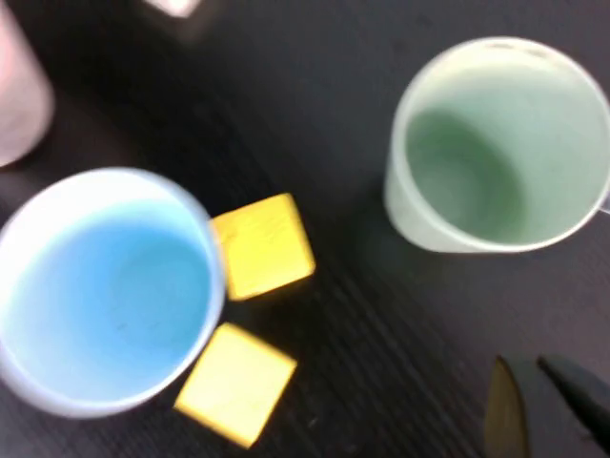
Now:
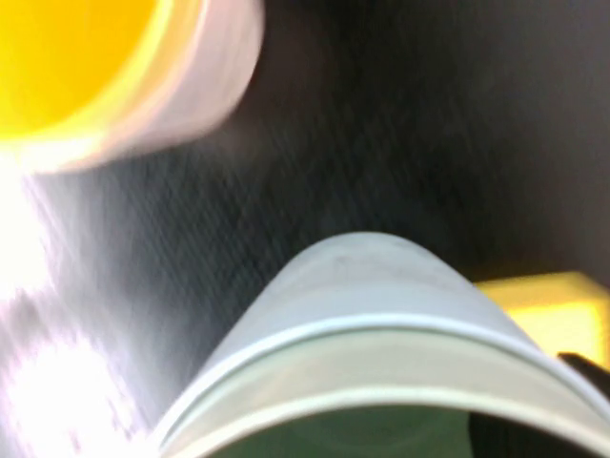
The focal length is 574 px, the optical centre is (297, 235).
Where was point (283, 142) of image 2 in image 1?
[73, 165]
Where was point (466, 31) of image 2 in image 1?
[190, 68]
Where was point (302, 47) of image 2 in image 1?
[76, 96]
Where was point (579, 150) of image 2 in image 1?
[286, 131]
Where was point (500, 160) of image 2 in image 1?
[236, 148]
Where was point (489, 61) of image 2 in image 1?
[210, 85]
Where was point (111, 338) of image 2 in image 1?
out of view
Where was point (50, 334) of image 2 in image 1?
out of view
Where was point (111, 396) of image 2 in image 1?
out of view
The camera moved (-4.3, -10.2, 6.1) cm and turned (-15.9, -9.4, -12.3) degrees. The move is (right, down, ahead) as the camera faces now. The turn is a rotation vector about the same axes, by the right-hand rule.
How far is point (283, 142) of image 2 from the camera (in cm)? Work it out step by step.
Same point in image 1: (73, 165)
Lens distortion: small
Without the rotation = (73, 165) rotated by (15.9, 9.4, 12.3) degrees = (199, -38)
Parallax in y = -38 − 142 = -180 px
Pixels from centre = -38 − 235 = -273 px
Depth = (focal length × move down − pixels from centre × move ahead) / parallax = (574 × (-10.2) − (-273) × 6.1) / (-180) = (-5854.8 − (-1665.3)) / (-180) = -4189.5 / (-180) = 23.3 cm
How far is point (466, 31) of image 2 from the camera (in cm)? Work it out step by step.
Same point in image 1: (190, 68)
Lens distortion: small
Without the rotation = (190, 68) rotated by (15.9, 9.4, 12.3) degrees = (338, -133)
Parallax in y = -133 − 31 = -164 px
Pixels from centre = -133 − 235 = -368 px
Depth = (focal length × move down − pixels from centre × move ahead) / parallax = (574 × (-10.2) − (-368) × 6.1) / (-164) = (-5854.8 − (-2244.8)) / (-164) = -3610 / (-164) = 22.0 cm
